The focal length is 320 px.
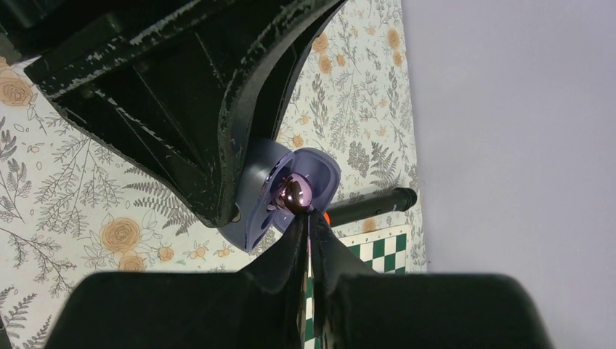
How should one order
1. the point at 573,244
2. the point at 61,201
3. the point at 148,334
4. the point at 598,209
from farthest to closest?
the point at 573,244
the point at 598,209
the point at 61,201
the point at 148,334

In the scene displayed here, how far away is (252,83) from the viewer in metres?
0.08

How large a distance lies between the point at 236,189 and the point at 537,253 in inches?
25.11

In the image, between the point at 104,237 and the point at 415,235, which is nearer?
the point at 104,237

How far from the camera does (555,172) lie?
0.52m

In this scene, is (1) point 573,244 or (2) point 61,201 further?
(1) point 573,244

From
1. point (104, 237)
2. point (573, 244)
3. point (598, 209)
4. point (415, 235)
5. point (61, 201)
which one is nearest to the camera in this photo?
point (61, 201)

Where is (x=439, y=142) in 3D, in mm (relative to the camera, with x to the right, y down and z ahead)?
(274, -76, 665)

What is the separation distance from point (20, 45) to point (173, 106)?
40 millimetres

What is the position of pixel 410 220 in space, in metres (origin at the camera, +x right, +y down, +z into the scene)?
(0.226, 0.096, 0.711)

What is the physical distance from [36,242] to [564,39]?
28.86 inches

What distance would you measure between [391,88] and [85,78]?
624 millimetres

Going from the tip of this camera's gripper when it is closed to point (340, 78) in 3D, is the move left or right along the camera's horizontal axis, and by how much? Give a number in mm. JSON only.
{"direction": "right", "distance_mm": 53}

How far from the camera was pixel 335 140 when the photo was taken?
0.56 meters

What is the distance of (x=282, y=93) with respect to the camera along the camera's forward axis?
12.9 centimetres

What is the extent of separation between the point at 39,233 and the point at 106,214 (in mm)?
60

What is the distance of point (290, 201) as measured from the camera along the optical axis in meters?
0.13

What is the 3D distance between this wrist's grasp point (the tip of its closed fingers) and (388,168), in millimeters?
528

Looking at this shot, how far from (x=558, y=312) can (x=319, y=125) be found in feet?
1.79

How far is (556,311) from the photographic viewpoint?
1.858 ft

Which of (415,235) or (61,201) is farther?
(415,235)

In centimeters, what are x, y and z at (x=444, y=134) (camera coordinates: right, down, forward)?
(27.8, -9.2, 65.3)

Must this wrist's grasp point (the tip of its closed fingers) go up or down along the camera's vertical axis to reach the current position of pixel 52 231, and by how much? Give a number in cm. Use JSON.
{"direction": "down", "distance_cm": 3.8}

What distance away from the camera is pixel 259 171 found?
126mm

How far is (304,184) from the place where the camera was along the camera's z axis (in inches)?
5.41

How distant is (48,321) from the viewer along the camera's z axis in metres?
0.33

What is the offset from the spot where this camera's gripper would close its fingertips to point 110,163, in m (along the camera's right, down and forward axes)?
(-0.227, -0.034, 0.204)
